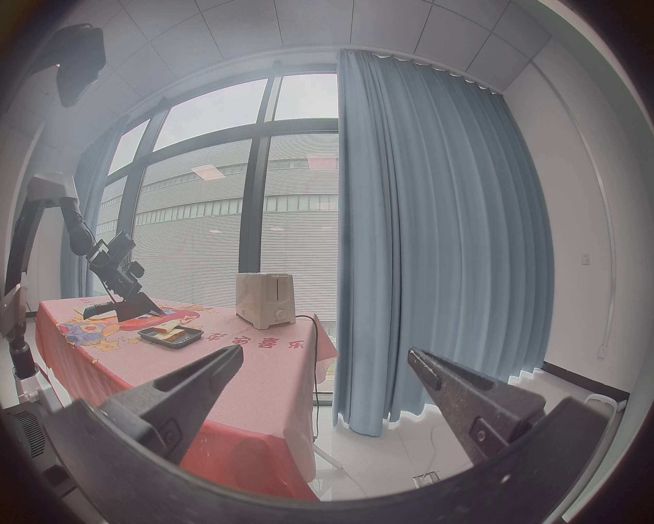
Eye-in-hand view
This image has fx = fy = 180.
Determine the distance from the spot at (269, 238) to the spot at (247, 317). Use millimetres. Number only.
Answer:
654
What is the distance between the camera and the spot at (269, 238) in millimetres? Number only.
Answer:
1091
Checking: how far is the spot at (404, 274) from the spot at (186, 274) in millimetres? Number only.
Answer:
1451
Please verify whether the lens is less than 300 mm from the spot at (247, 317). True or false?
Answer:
false
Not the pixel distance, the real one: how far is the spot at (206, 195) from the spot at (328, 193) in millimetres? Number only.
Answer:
906
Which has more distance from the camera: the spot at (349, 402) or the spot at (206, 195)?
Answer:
spot at (206, 195)
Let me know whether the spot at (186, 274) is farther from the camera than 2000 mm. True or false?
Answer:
false
